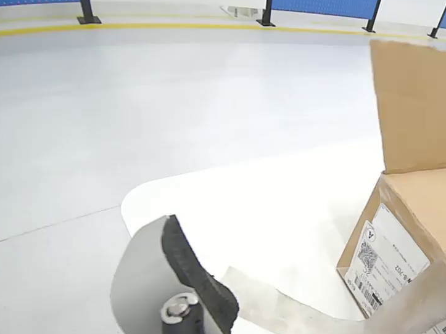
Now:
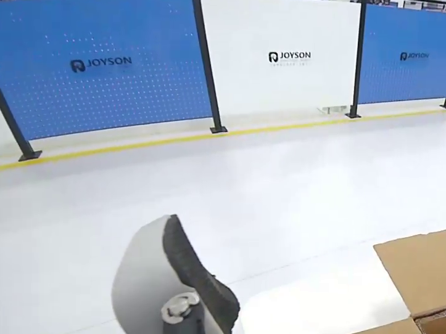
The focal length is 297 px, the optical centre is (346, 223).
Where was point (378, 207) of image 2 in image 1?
[296, 128]
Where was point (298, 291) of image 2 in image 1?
[204, 179]
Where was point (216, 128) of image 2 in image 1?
[85, 18]
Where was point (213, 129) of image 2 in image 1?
[82, 18]
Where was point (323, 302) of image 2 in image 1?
[239, 192]
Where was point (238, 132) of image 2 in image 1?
[116, 26]
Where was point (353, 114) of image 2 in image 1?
[265, 21]
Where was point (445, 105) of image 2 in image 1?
[368, 28]
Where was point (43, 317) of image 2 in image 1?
out of view
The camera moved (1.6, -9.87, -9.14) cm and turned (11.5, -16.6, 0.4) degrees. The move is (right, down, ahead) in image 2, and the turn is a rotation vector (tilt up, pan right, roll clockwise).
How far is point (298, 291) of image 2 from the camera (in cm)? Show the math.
Match in image 1: (204, 179)
Lens distortion: small
Without the rotation = (204, 179) rotated by (-11.5, 16.6, -0.4) degrees = (300, 241)
Parallax in y = 241 - 291 = -50 px
Pixels from centre = 241 - 223 = 18 px
Depth = (focal length × move down - pixels from centre × move ahead) / parallax = (297 × (-9.87) - 18 × (-9.14)) / (-50) = (-2931.39 - (-164.52)) / (-50) = -2766.87 / (-50) = 55.3 cm
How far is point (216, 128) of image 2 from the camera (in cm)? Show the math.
Match in image 1: (85, 18)
Lens distortion: too large to triangulate
Estimated depth ≈ 261.3 cm
